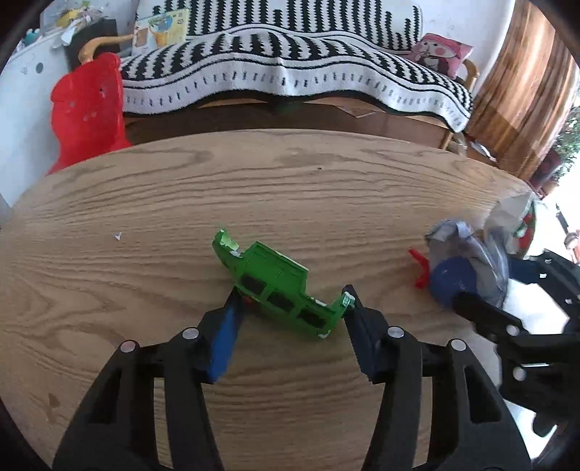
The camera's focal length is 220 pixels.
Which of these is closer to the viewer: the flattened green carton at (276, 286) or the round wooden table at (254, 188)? I'd say the flattened green carton.
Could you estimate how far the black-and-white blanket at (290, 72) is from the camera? The depth is 53.3 cm.
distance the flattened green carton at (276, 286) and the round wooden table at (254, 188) Looks like 10.2 cm.
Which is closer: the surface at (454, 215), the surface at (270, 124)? The surface at (454, 215), by the look of it.
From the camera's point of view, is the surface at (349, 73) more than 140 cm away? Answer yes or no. No.
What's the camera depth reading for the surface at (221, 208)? The depth is 16.2 cm.
